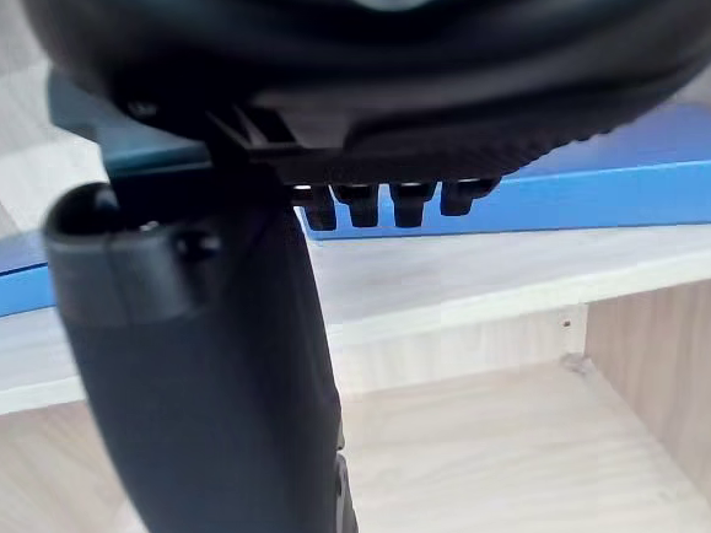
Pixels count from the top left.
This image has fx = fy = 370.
From the camera's point of view, which is nearer: point (28, 53) or point (705, 489)? Answer: point (705, 489)
What distance separates point (171, 299) from the camera? [inches] Digits only. Answer: 1.9
I'd like the distance from the camera to point (461, 294). [inches] Digits only. Answer: 7.5
